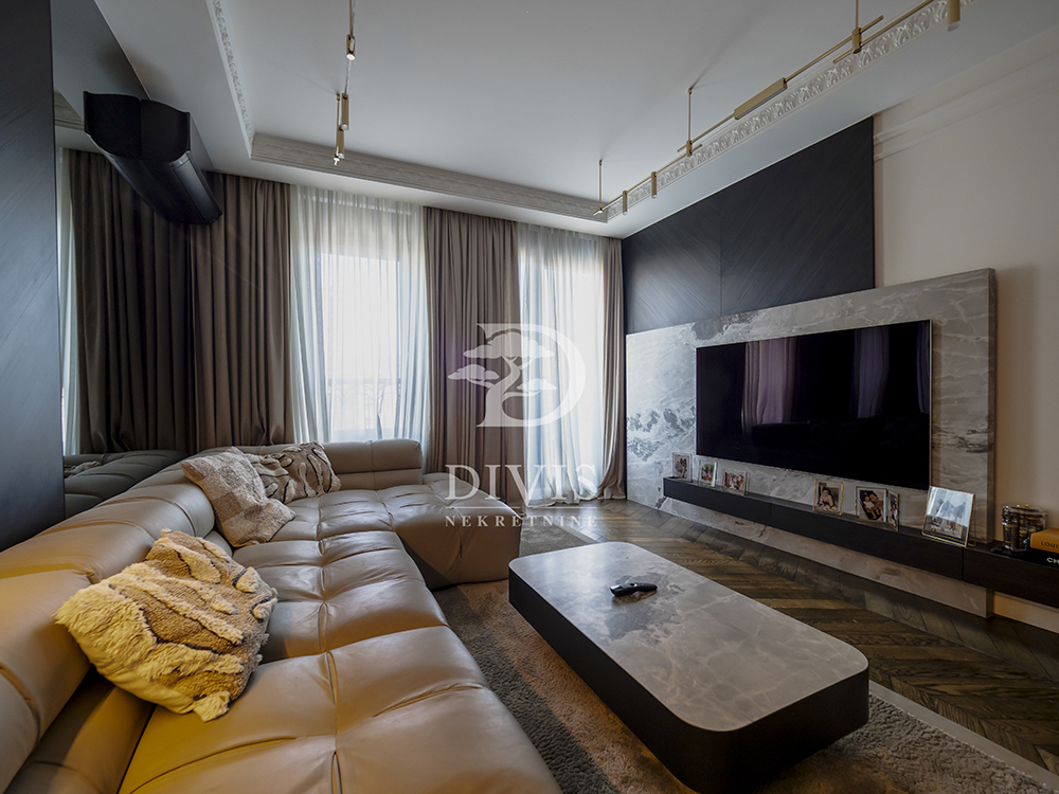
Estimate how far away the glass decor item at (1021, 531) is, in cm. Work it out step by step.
Opposite edges: (1024, 505), (1024, 551)
Actual size ≈ 22.2 cm
Size in the image = 551 − 505 = 46 px
Focal length ≈ 430 px
Distance from the camera = focal length × actual size / size in the image = 430 × 22.2 / 46 = 207.5 cm
